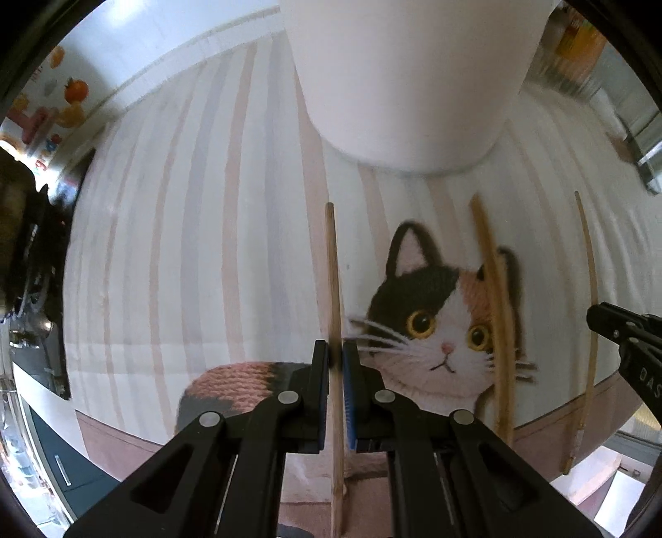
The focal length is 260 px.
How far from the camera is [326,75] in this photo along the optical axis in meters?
0.096

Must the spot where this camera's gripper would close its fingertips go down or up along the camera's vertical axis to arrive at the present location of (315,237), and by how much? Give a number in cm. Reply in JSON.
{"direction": "up", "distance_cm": 6.3}

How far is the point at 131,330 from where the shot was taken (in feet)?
0.551

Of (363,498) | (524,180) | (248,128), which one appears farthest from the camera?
(248,128)

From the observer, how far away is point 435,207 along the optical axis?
156 mm

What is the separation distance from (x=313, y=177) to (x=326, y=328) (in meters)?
0.104

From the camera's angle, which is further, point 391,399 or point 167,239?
point 167,239

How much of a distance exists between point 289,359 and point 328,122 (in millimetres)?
152

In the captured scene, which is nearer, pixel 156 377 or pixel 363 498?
pixel 363 498

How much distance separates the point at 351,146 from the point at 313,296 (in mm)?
100

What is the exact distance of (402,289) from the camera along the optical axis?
15.0 cm

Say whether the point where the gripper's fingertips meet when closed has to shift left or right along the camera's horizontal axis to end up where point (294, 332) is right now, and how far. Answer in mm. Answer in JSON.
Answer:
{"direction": "left", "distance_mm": 24}

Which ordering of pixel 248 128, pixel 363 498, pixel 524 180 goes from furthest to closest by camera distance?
1. pixel 248 128
2. pixel 524 180
3. pixel 363 498

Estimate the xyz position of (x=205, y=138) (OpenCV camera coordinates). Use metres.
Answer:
(-0.124, -0.137, 0.192)

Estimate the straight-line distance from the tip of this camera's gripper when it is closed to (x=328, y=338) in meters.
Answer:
0.020

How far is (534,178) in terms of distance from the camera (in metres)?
0.148

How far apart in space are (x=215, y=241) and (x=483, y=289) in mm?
188

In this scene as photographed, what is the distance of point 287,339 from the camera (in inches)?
6.02

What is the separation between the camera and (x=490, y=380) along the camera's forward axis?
0.430 feet

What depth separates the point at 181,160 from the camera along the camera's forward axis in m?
0.191

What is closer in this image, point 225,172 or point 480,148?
point 480,148

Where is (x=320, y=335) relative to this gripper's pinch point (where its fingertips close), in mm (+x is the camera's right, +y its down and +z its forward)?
(-8, -2, 21)

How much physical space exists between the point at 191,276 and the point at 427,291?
0.165 meters

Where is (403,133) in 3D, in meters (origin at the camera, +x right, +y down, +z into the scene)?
(0.037, -0.079, 0.116)

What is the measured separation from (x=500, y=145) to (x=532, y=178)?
0.039 meters

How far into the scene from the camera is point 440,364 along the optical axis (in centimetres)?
13.8

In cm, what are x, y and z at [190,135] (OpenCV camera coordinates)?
(-14.5, -14.8, 19.6)
